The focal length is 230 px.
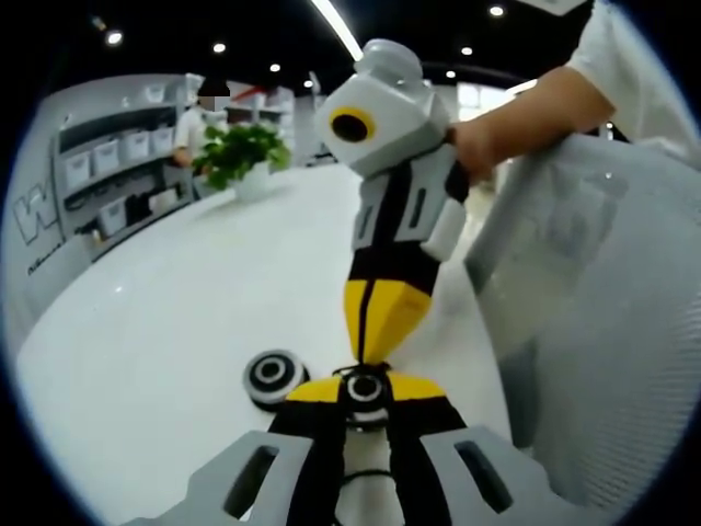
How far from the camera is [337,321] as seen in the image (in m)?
0.196

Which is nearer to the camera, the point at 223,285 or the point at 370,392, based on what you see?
the point at 370,392

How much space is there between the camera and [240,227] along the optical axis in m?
0.468

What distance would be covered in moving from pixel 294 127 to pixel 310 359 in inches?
196.72

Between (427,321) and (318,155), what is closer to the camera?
(427,321)

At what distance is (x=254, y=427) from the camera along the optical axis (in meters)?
0.110

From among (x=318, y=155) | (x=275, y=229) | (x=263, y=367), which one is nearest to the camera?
(x=263, y=367)

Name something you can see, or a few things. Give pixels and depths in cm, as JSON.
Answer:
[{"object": "small metal wheel", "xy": [364, 390], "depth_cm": 11.7}]

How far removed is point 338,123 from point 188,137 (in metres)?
1.724

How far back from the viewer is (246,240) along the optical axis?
39.0 cm

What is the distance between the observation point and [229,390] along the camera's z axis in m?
0.133

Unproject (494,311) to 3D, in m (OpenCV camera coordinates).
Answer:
(0.140, 0.043, 0.208)

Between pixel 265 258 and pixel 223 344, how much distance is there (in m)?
0.166

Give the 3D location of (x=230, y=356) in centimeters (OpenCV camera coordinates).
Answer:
(-10.5, 7.2, 16.1)

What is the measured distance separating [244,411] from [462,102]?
5.506 metres

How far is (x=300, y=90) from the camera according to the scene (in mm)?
3845

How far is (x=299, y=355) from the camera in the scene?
16.4 centimetres

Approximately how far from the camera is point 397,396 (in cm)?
8.6
